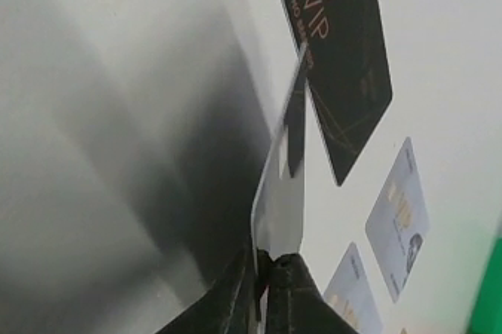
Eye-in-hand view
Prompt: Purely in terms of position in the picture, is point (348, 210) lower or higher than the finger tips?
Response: Higher

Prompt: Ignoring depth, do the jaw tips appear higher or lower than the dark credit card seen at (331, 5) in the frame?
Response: Lower

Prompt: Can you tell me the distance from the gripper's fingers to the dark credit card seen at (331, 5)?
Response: Approx. 8.9 cm

